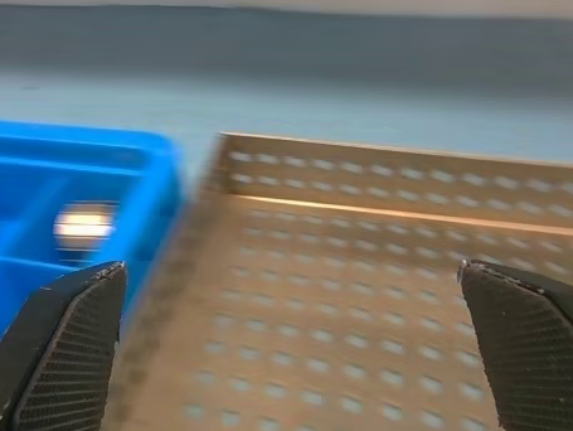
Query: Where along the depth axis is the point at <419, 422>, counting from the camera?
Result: Roughly 19.8 cm.
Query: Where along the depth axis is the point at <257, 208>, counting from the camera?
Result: Roughly 28.5 cm.
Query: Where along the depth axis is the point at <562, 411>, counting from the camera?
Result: Roughly 7.5 cm.
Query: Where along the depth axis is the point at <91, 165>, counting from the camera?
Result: Roughly 25.0 cm.
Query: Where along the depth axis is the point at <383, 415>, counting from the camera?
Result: Roughly 20.0 cm.
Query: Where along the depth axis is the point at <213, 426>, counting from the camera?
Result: Roughly 19.2 cm.
